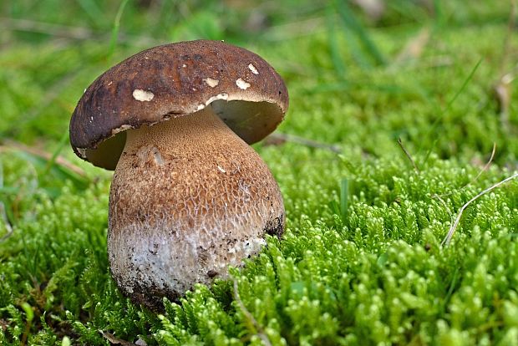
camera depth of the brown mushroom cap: 26.8 cm.
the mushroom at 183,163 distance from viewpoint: 29.5 cm.
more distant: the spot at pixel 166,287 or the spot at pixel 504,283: The spot at pixel 166,287.
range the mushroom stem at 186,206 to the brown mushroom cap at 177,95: 4.8 cm.
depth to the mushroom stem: 28.6 cm.
